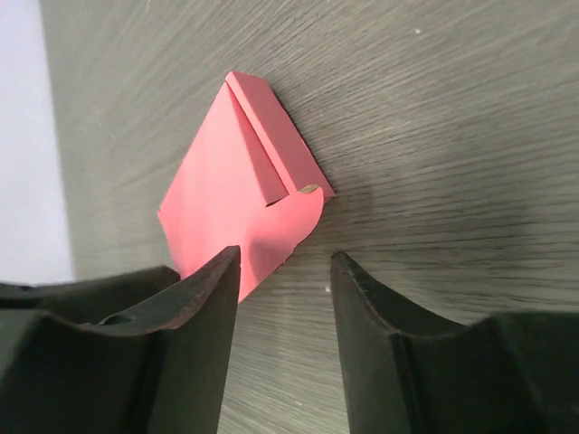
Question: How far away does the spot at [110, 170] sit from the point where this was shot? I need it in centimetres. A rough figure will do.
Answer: 42 cm

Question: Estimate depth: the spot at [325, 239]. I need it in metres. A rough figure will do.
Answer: 0.18 m

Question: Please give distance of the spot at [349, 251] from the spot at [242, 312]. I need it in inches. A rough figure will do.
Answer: 4 in

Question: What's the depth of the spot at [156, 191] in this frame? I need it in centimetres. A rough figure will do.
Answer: 33 cm

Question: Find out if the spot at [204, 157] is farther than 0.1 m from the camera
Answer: yes

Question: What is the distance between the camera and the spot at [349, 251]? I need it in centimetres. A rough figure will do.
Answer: 17 cm

